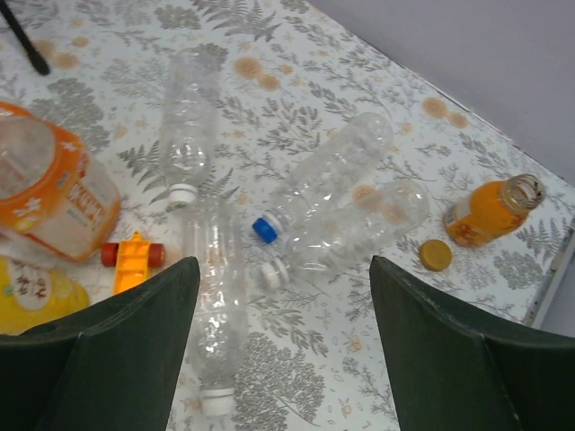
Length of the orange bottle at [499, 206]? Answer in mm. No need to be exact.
approximately 118mm
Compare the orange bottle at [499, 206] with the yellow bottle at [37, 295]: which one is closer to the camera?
the yellow bottle
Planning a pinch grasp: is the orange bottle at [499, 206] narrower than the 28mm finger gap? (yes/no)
no
